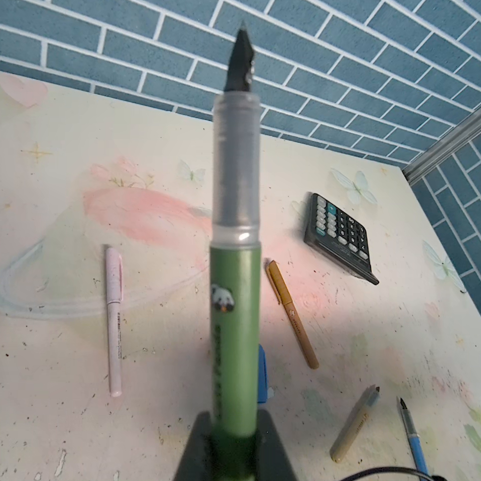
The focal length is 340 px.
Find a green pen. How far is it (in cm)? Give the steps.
Position in the image: (235, 244)
Opposite edges: (210, 265), (260, 265)
Size in the image = 260 - 210 = 50 px
Actual size ≈ 1.1 cm
Depth = focal length · actual size / size in the image = 340 · 1.1 / 50 = 7.5 cm
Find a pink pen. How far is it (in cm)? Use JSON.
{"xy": [114, 260], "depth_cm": 36.4}
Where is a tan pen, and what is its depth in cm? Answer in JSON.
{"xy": [275, 277], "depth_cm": 45.6}
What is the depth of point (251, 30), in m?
0.464
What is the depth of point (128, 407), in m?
0.309
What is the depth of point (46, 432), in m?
0.274
